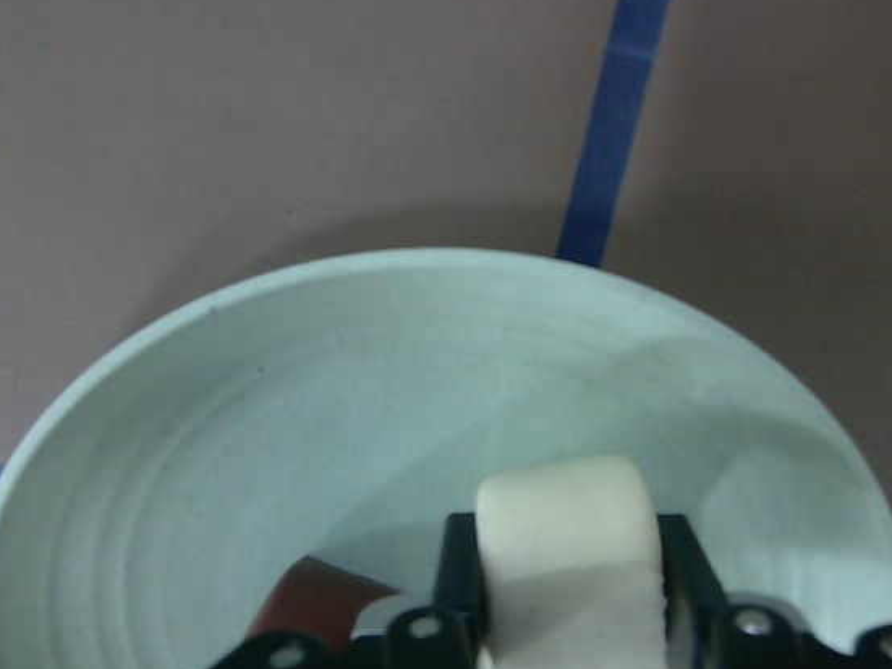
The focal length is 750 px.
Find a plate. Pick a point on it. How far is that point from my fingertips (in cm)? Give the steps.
Where the fingertips would meet: pixel (565, 560), depth ≈ 16.0 cm
Plate: pixel (318, 409), depth ≈ 16.2 cm
Forward = object depth - fingertip depth = 16.2 - 16.0 = 0.2 cm
Right of the fingertips ≈ -5.3 cm
Down from the fingertips ≈ -3.2 cm
Total distance = sqrt(forward^2 + right^2 + down^2) = sqrt(0.2^2 + (-5.3)^2 + (-3.2)^2) = 6.2 cm
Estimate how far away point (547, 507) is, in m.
0.142
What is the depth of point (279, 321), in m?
0.144
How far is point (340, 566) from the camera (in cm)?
17.5
